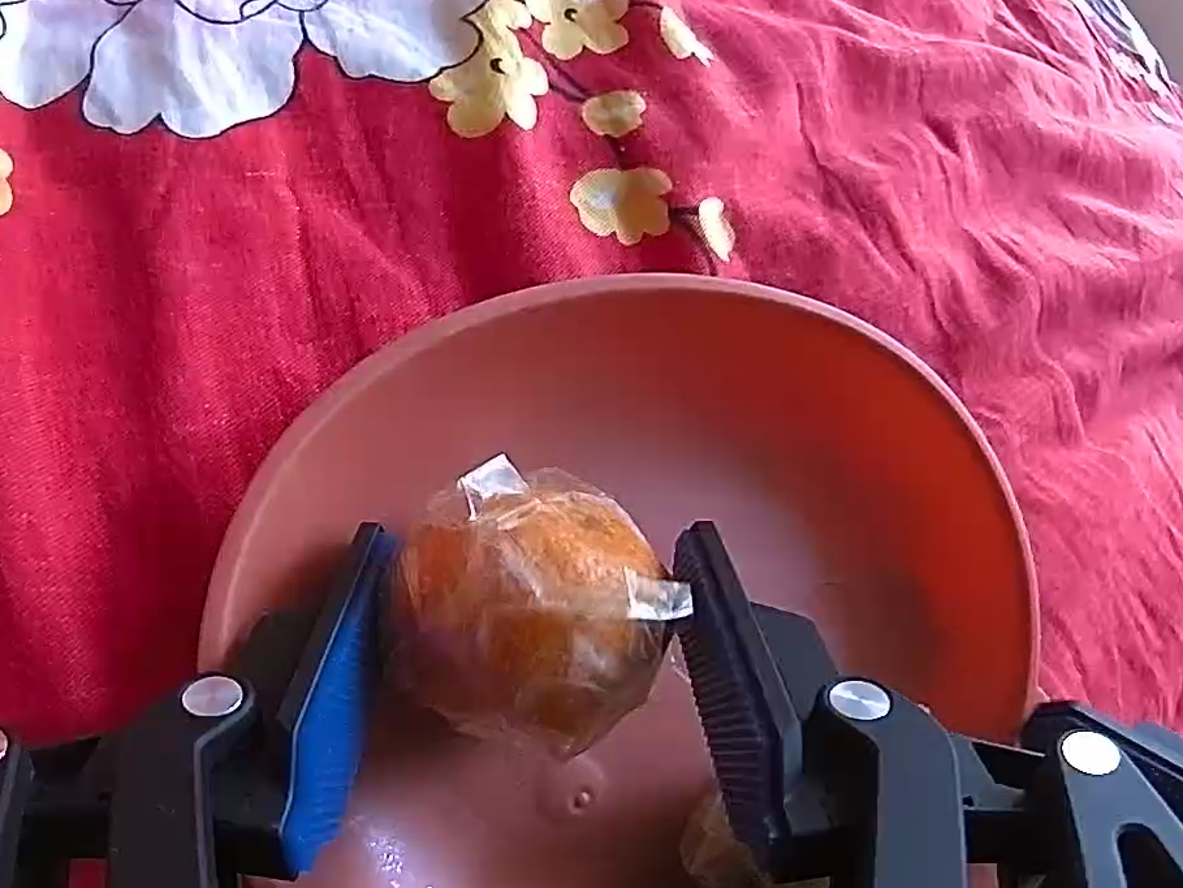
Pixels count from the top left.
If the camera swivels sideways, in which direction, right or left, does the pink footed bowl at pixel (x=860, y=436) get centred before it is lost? right
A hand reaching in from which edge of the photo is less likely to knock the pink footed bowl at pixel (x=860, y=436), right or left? left
